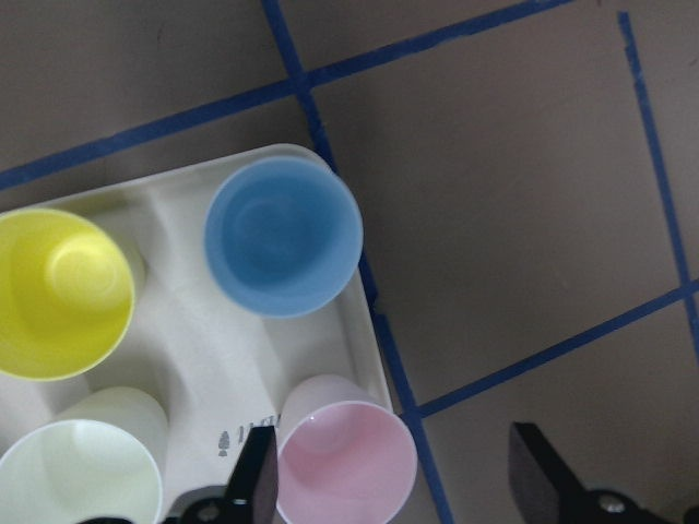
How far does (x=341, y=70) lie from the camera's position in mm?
328

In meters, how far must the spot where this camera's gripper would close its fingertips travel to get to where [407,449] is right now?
0.133

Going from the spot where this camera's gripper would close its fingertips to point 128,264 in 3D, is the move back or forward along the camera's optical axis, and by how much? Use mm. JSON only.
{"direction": "forward", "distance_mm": 71}

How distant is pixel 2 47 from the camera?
285 millimetres

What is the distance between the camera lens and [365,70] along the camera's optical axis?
33.1cm

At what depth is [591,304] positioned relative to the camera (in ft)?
1.258

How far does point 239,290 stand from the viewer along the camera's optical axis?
0.865ft

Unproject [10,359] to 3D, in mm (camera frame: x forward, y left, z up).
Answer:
(233, 158, -44)

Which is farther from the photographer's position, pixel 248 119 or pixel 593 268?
pixel 593 268

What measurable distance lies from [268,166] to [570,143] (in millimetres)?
236

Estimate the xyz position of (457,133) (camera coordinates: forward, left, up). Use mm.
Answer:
(349, -72, 90)

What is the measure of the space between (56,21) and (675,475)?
0.553m

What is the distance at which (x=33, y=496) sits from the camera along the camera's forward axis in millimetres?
254

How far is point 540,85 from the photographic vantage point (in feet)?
1.177

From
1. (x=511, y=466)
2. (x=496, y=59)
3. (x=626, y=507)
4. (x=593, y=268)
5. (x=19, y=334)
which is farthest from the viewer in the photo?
(x=593, y=268)

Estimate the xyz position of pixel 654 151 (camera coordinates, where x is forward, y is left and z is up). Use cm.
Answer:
(38.4, -22.9, 8.6)

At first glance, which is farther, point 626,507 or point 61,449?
point 61,449

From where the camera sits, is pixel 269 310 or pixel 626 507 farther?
pixel 269 310

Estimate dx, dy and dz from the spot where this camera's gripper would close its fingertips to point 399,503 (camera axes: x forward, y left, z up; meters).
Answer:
(0.123, -0.014, -0.077)

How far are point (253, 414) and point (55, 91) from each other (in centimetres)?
23.1

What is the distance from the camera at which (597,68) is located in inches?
14.45

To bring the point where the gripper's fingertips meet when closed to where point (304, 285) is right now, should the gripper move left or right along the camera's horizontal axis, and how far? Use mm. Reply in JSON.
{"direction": "left", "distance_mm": 41}

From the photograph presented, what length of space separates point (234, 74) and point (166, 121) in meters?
0.051

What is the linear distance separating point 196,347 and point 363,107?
0.189 m

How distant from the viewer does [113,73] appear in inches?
11.77

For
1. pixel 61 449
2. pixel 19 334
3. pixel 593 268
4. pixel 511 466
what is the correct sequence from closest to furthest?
pixel 511 466 < pixel 19 334 < pixel 61 449 < pixel 593 268

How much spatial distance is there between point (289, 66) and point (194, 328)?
0.579ft
